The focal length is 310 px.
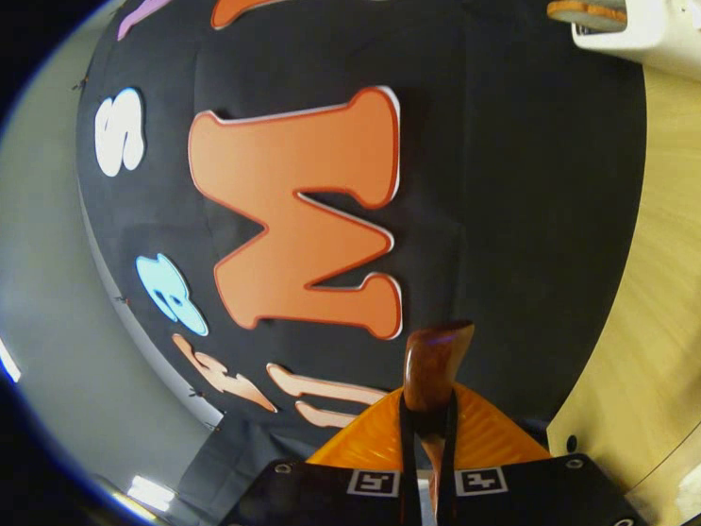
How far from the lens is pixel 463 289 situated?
38.6 centimetres

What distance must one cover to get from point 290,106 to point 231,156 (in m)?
0.114

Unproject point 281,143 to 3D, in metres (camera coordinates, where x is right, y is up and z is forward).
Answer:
(-0.094, 0.166, 0.348)

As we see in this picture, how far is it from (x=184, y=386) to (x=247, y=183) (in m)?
1.165

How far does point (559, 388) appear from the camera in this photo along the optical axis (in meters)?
0.443

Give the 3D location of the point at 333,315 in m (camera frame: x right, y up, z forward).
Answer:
(-0.028, -0.090, 0.454)

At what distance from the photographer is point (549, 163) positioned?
28.7 cm

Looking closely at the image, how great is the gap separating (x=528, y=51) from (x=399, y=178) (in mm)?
248

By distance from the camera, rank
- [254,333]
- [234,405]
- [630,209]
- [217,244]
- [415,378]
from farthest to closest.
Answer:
[234,405] → [254,333] → [217,244] → [630,209] → [415,378]

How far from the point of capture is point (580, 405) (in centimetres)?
44.9

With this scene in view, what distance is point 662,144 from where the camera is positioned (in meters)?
0.221

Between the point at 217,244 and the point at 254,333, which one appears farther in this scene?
the point at 254,333

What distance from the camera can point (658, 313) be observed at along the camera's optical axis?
0.869 ft

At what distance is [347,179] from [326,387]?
44.4 centimetres

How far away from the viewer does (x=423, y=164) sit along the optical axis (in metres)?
0.323

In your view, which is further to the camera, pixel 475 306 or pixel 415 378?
pixel 475 306

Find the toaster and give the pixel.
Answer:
(671, 24)

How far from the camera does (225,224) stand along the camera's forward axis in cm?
43.5
